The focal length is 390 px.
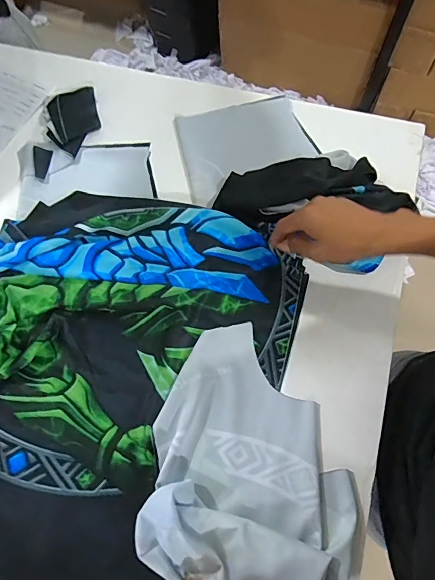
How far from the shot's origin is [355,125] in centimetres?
64.9

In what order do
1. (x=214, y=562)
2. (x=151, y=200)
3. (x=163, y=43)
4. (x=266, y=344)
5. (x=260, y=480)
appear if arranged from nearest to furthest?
(x=214, y=562), (x=260, y=480), (x=266, y=344), (x=151, y=200), (x=163, y=43)

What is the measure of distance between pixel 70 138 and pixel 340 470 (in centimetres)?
63.7

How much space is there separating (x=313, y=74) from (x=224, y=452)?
1.650m

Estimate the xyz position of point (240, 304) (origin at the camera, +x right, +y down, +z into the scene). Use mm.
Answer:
(33, 21, 546)

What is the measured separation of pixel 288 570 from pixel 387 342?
0.303 m

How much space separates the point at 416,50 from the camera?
4.433 feet

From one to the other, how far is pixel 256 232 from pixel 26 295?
0.337m

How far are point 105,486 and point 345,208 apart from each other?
1.423ft

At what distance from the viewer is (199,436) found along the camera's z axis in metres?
0.482

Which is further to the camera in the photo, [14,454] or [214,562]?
[14,454]

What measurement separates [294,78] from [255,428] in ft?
5.433

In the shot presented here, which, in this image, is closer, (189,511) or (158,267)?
(189,511)

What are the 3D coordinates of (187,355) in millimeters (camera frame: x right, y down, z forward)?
(-39, 90, 525)

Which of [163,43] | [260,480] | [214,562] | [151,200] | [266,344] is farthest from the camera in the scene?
[163,43]

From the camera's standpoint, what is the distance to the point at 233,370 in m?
0.508

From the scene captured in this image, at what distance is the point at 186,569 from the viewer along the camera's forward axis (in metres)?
0.417

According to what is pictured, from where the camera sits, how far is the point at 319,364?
1.685 ft

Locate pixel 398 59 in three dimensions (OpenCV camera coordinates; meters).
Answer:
(0.645, -0.814, 1.398)

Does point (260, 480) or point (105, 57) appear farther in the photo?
point (105, 57)

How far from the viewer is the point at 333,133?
645 mm

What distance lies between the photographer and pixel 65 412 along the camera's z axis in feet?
1.671

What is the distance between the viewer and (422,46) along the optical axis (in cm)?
133.3
